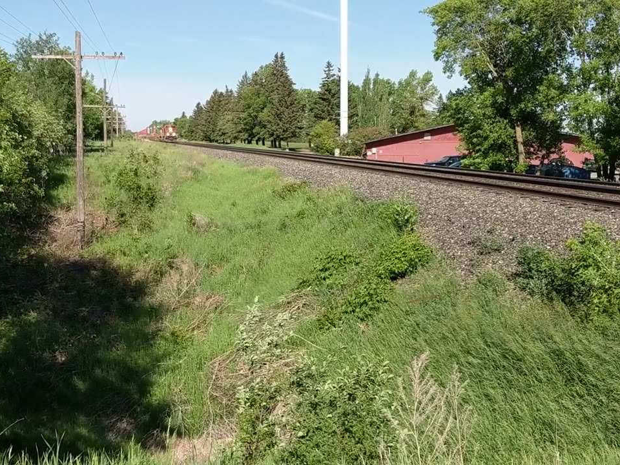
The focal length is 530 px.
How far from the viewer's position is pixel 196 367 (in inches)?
353

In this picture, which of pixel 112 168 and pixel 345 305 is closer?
pixel 345 305

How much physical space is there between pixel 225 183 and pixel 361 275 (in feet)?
59.5

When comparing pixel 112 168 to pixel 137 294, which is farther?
pixel 112 168

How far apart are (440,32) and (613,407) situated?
3905cm

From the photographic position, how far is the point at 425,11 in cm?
4123

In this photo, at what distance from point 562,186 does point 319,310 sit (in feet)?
36.9

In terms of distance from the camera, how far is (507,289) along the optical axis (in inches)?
297

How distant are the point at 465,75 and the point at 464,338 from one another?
34.9 m

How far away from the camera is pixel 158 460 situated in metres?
4.19

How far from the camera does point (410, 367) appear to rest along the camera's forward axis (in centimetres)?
638

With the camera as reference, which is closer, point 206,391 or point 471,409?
point 471,409

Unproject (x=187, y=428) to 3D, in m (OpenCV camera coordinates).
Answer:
(-1.73, 2.77, 7.45)

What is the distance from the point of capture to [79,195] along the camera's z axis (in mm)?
16613

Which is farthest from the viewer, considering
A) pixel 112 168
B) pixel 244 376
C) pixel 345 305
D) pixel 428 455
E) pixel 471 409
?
pixel 112 168

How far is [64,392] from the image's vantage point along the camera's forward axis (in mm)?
8541

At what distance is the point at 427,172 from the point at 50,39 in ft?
131

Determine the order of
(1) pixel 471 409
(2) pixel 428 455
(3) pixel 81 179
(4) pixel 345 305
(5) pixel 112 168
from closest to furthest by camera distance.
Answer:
(2) pixel 428 455
(1) pixel 471 409
(4) pixel 345 305
(3) pixel 81 179
(5) pixel 112 168

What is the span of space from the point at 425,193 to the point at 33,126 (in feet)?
52.6

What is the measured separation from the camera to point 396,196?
46.3ft

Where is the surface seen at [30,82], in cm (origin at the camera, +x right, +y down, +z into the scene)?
(-1880, -1009, 3471)

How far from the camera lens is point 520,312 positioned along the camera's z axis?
6.73 meters

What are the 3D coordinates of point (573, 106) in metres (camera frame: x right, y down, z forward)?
(14.95, -7.18, 31.41)
